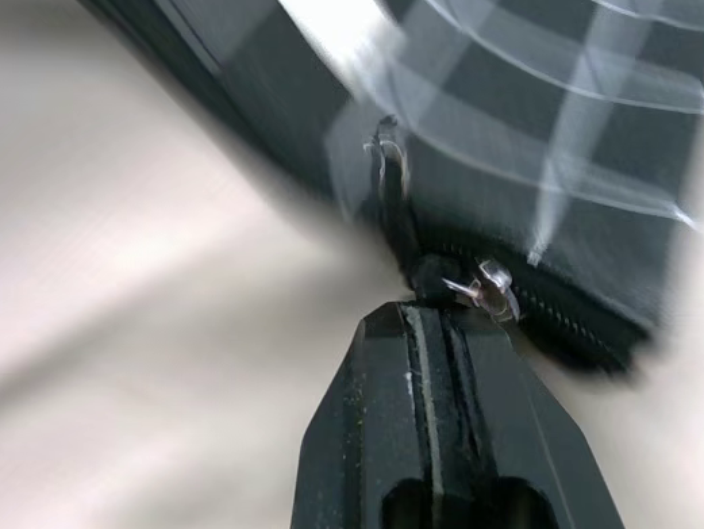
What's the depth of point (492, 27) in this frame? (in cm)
14.8 centimeters
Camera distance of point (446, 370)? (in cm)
6.9 centimeters
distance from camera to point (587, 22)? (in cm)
15.5 centimeters
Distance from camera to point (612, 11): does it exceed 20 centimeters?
no
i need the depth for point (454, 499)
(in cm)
5.6 centimeters
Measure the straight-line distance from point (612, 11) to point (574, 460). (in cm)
15.0 centimeters
